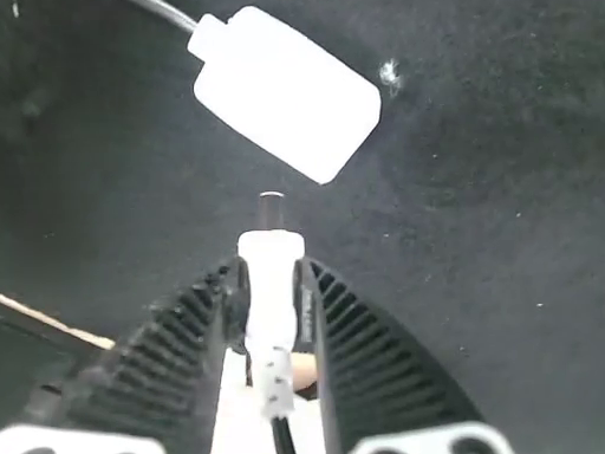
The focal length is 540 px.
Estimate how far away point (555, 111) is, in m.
0.166
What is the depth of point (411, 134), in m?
0.173
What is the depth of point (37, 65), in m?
0.169
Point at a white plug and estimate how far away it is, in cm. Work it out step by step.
Location: (268, 82)
Edges: (195, 31), (360, 146)
Size in pixels = √((360 - 195)² + (146 - 31)²) = 201 px
Actual size ≈ 5.7 cm
Distance = focal length · actual size / size in pixels = 540 · 5.7 / 201 = 15.3 cm
